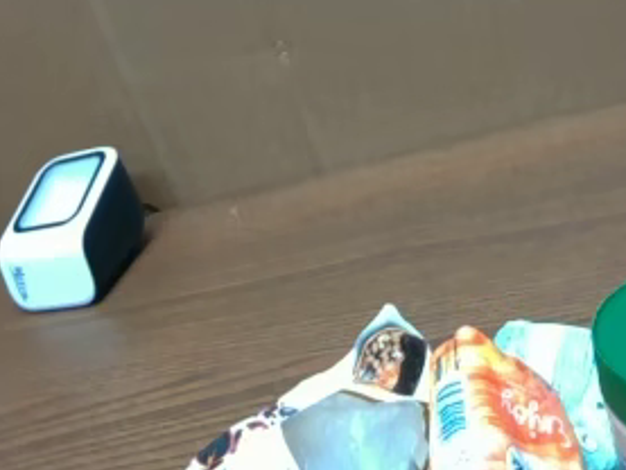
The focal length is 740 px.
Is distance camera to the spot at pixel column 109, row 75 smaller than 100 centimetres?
yes

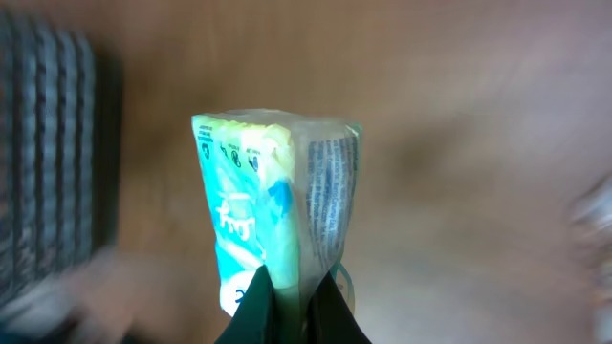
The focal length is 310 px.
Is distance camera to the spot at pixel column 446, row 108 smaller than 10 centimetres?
no

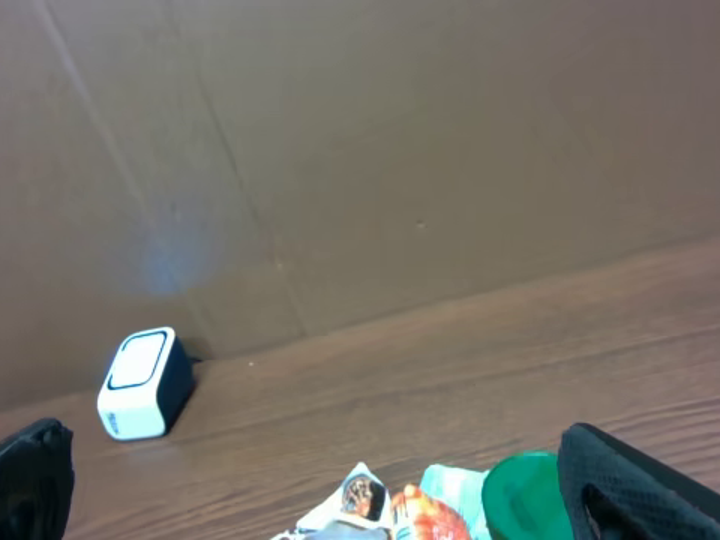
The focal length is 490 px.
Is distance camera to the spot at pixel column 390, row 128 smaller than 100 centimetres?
yes

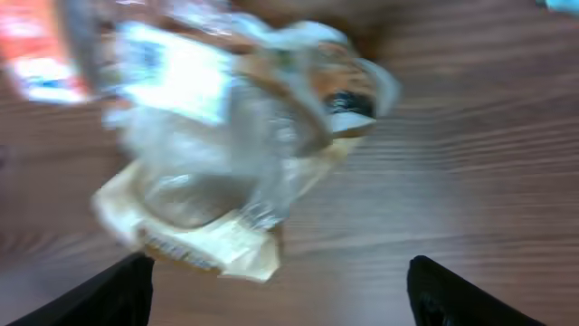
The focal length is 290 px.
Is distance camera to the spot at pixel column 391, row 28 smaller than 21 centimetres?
yes

